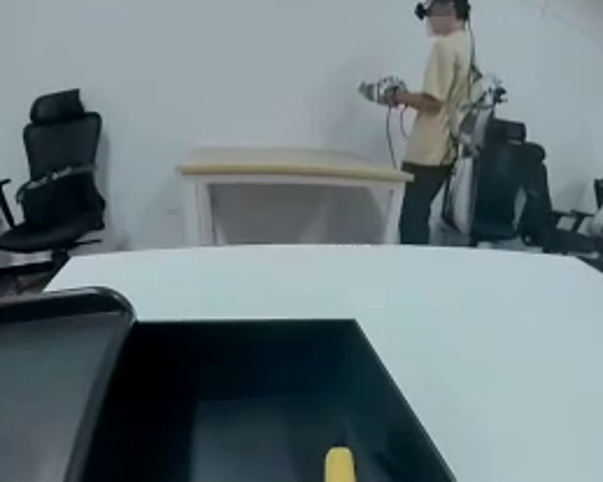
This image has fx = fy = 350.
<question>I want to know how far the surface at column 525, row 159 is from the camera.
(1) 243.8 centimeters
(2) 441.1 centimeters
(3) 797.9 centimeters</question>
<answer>(1) 243.8 centimeters</answer>
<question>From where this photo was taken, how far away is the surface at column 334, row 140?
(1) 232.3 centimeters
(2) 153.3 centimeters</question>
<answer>(1) 232.3 centimeters</answer>
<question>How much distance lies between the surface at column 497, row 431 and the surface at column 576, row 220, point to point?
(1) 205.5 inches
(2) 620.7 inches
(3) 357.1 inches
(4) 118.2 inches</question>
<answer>(4) 118.2 inches</answer>
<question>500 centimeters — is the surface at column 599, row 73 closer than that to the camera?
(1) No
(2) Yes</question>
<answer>(2) Yes</answer>
